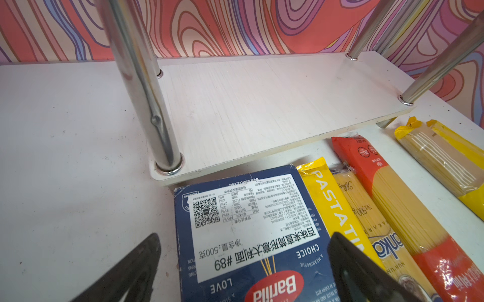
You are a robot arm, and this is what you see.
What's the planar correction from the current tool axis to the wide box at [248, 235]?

Go 0.5 cm right and 4.6 cm down.

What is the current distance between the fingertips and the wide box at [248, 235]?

About 6.1 cm straight-line.

